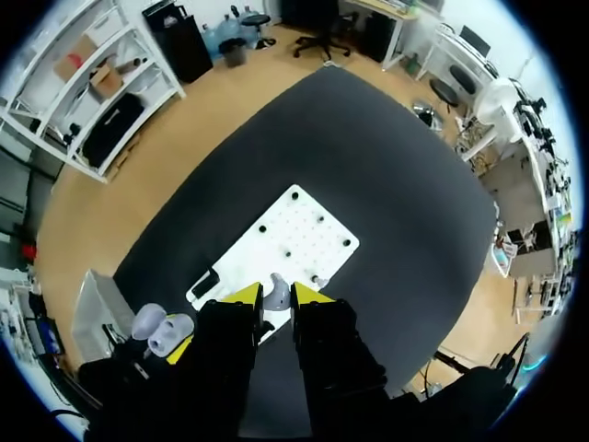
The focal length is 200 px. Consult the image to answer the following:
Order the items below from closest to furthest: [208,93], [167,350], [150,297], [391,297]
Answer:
1. [167,350]
2. [391,297]
3. [150,297]
4. [208,93]

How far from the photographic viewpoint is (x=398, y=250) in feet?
1.033

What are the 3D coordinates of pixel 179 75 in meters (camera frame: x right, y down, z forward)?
(-1.078, -1.443, 1.411)

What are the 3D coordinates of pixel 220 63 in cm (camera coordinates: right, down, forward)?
(-67.6, -163.0, 154.5)

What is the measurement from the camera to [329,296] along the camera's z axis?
30.8cm

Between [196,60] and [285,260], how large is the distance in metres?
2.071

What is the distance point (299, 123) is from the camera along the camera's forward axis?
390mm

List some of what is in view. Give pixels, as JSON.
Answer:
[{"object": "lavender earbud", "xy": [274, 289]}]

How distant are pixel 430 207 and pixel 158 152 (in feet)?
5.657

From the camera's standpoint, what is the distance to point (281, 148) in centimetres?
37.8

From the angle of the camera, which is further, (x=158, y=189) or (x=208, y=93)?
(x=208, y=93)

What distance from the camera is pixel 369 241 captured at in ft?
1.061

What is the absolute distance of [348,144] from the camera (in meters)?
0.371

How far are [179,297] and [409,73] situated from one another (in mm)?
2604

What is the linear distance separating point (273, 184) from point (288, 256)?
13.5cm

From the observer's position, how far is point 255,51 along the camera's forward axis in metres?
1.549

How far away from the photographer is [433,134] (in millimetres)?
368

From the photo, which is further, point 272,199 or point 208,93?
point 208,93
